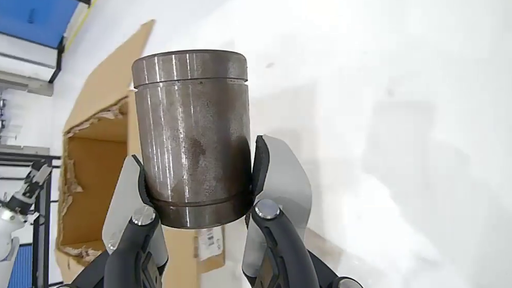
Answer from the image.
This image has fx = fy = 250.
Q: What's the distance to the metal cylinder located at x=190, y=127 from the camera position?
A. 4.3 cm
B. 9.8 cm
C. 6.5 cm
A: B.
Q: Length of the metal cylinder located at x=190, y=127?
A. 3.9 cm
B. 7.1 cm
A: B.
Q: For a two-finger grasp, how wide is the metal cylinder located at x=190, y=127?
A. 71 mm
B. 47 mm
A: B.
